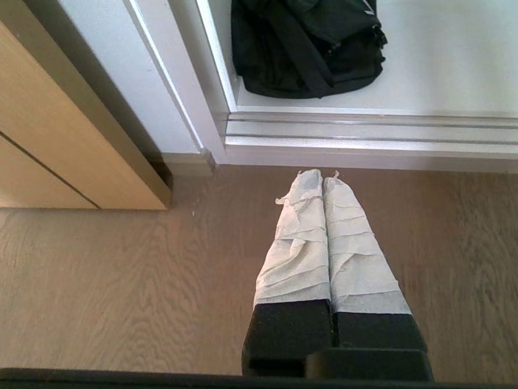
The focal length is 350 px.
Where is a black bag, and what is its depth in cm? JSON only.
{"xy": [307, 42], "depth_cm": 70.8}
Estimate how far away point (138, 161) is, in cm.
62.5
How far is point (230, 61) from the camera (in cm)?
72.9
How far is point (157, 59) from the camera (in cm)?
53.6
